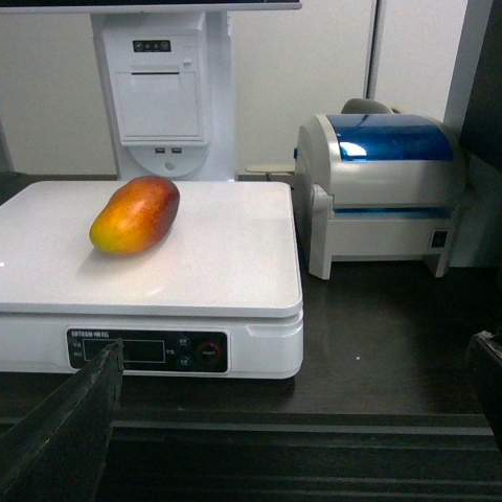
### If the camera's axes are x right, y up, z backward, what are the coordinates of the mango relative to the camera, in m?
(-0.102, 0.039, -0.377)

